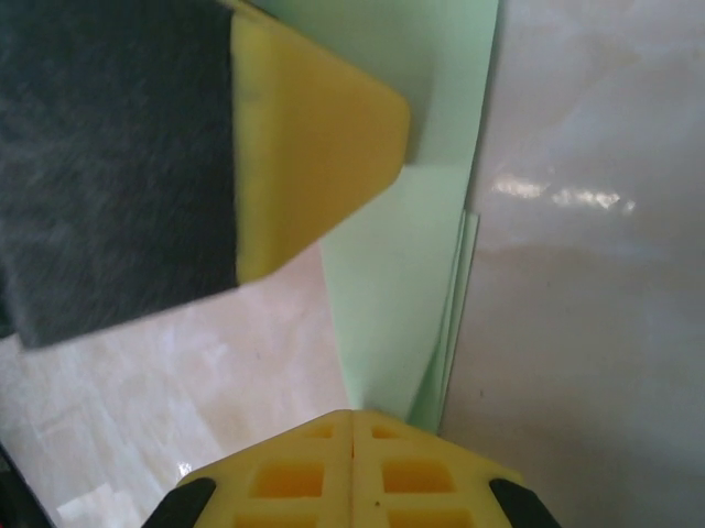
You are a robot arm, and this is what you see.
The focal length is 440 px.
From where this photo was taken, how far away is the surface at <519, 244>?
About 7.6 centimetres
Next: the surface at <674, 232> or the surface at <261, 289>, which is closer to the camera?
The surface at <674, 232>
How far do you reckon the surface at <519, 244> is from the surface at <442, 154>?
About 2.2 centimetres
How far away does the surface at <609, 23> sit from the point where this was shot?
About 6.4 centimetres
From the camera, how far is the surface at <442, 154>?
About 8.3 centimetres
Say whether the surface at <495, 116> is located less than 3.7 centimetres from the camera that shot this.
No
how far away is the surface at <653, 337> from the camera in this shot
About 6.6 centimetres
